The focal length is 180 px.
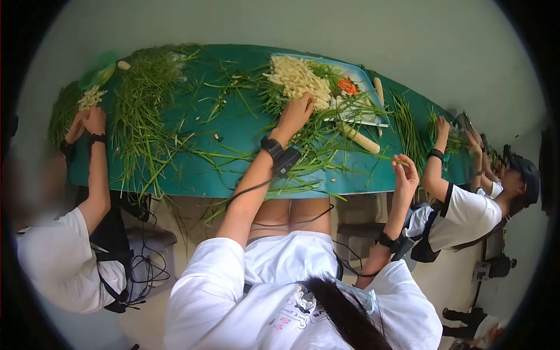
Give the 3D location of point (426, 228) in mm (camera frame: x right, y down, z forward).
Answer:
(635, 253, 557)

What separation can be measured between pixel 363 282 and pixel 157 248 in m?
0.921

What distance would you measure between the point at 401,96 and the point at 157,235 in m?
1.454

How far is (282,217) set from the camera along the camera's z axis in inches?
23.31

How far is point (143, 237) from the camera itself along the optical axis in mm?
615

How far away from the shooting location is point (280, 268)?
1.380ft

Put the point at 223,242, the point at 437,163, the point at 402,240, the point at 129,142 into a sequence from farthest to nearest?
the point at 437,163 > the point at 129,142 > the point at 402,240 > the point at 223,242

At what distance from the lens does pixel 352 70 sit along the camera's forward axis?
0.666m

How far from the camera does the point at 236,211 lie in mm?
347

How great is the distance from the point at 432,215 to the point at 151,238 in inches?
52.23

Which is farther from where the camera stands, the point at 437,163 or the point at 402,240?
the point at 437,163

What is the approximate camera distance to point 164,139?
41.3cm

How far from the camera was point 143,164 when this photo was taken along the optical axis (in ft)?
1.244

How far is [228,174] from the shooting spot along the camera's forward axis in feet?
1.389

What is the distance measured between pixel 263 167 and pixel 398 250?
1.244 feet

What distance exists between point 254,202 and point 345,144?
0.310 metres

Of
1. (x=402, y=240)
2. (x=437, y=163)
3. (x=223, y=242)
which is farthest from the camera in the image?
(x=437, y=163)

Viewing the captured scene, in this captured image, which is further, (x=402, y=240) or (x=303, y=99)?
(x=303, y=99)

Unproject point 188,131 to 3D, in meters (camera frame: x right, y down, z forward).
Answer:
(-0.253, -0.109, 0.437)

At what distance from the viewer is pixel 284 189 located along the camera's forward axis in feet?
1.463

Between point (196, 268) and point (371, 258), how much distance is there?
40.4 centimetres

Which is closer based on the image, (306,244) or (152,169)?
(152,169)

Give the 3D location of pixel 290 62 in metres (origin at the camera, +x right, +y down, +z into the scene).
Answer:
(0.032, -0.378, 0.539)
